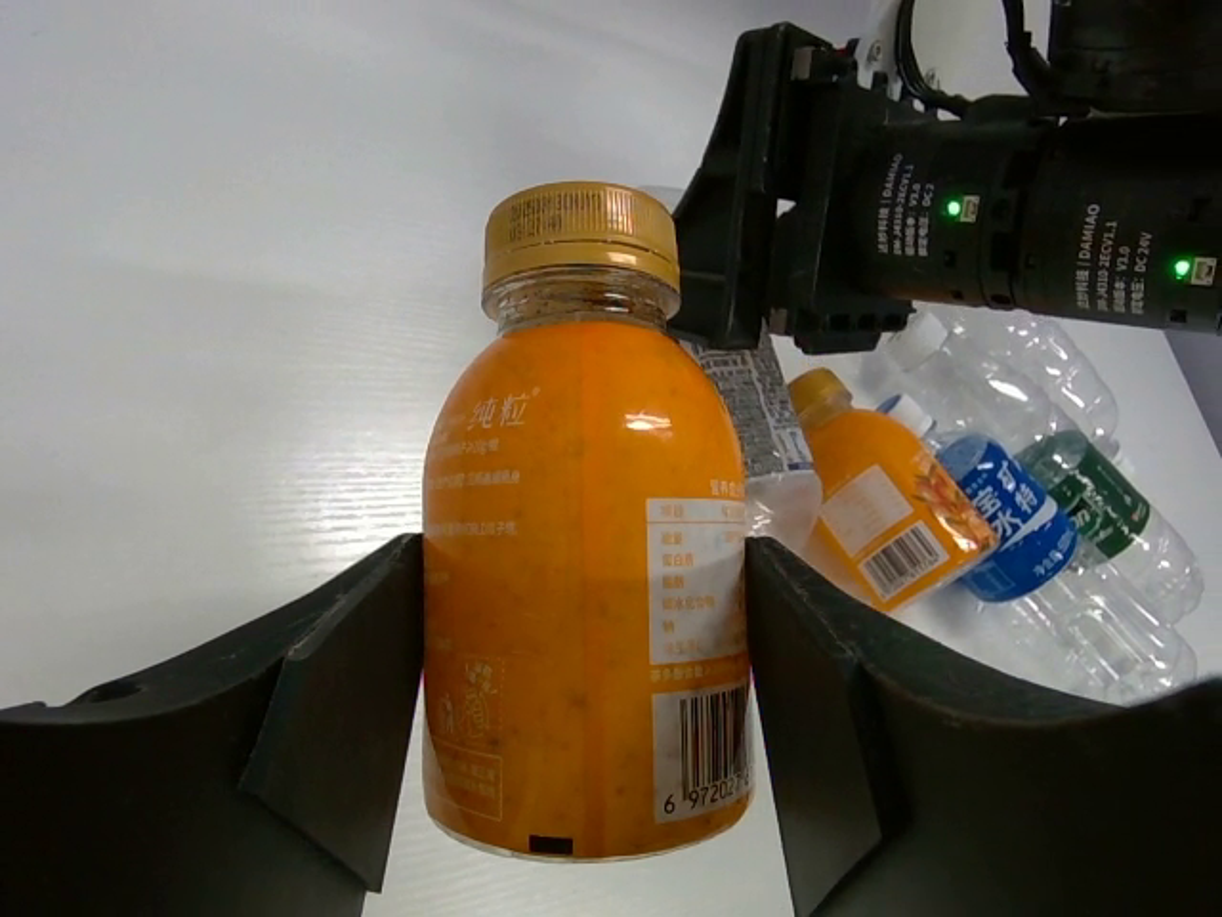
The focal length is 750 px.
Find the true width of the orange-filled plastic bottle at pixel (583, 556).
Maybe 0.057 metres.
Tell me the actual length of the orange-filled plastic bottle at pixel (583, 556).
About 0.113 metres, I think.
